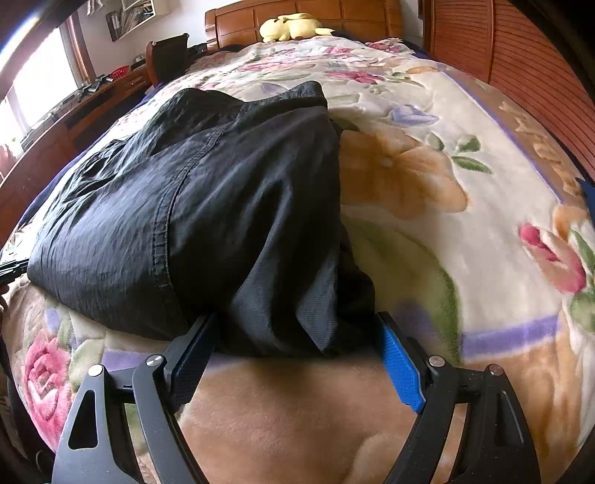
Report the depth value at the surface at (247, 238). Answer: It's 10.7 cm away.
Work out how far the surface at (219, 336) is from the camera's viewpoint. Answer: I'd say 11.2 cm.
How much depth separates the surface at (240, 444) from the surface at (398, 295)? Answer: The surface at (398, 295) is 4.5 cm farther back.
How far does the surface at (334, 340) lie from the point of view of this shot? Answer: 9.4 cm from the camera.
